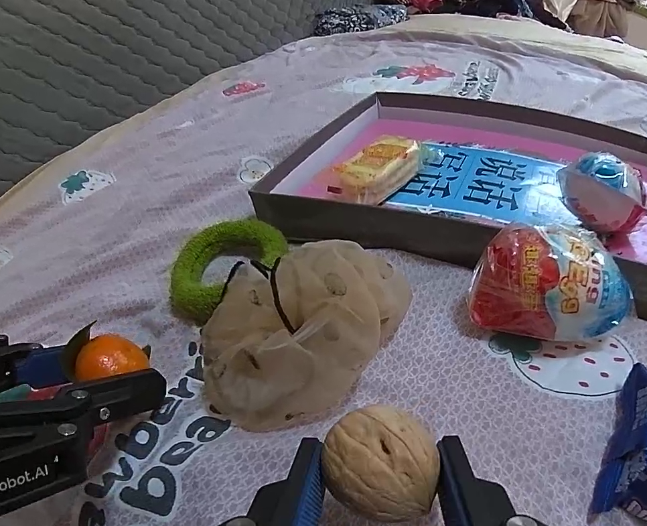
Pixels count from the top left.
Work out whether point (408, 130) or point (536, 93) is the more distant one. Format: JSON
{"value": "point (536, 93)"}

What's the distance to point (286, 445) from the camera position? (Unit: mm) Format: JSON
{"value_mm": 144}

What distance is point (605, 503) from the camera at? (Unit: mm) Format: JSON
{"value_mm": 98}

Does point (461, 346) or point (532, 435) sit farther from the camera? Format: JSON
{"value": "point (461, 346)"}

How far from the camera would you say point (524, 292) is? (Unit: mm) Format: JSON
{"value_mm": 154}

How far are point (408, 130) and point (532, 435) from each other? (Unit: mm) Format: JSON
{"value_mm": 326}

